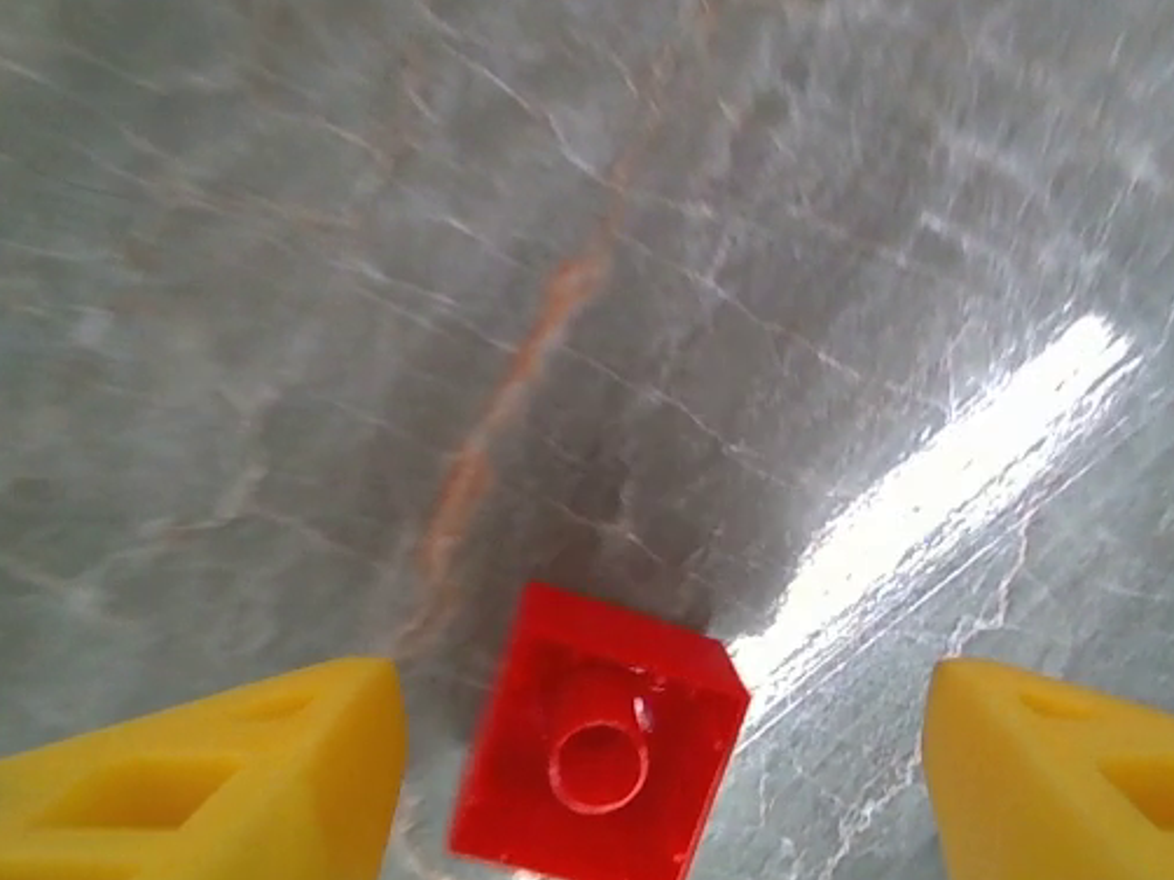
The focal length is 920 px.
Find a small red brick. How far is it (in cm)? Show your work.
Position in the image: (597, 775)
Opposite edges: (486, 714), (715, 786)
Size in pixels = sqrt((715 - 486)^2 + (786 - 714)^2) = 240 px
Actual size ≈ 3.2 cm
Distance from the camera = focal length * actual size / size in pixels = 920 * 3.2 / 240 = 12.3 cm
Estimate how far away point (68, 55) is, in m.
0.13
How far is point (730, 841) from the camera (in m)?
0.15
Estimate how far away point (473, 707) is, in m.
0.14
